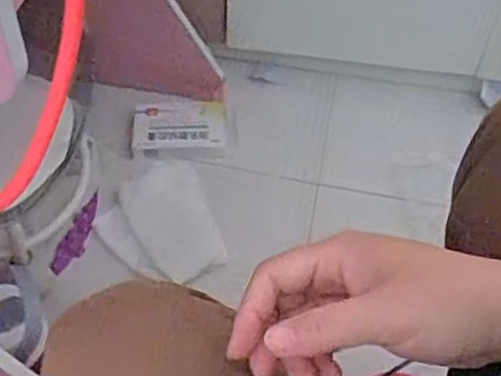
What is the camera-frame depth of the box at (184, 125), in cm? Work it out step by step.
Edge pixels: (131, 126), (225, 123)
Actual size across the view ≈ 14.7 cm
Size in pixels = √((225 − 131)² + (126 − 123)²) = 94 px
Focal length ≈ 670 px
Distance = focal length × actual size / size in pixels = 670 × 14.7 / 94 = 104.8 cm
